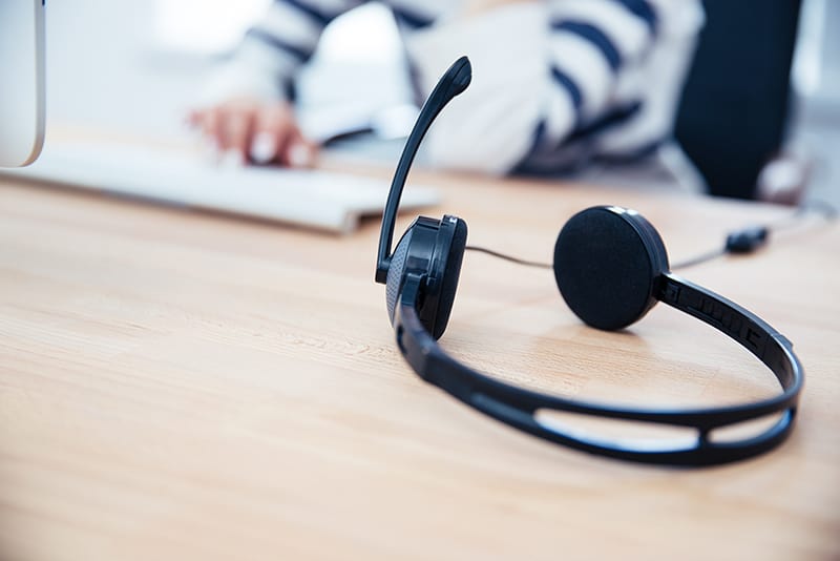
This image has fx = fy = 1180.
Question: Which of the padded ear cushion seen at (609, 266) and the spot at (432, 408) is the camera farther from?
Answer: padded ear cushion seen at (609, 266)

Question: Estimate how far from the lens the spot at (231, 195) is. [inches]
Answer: 29

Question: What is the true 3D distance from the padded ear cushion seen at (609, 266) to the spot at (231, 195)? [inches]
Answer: 12

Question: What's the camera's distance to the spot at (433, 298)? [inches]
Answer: 18

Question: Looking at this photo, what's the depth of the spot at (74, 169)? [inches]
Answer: 30

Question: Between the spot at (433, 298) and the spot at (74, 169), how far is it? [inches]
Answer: 15

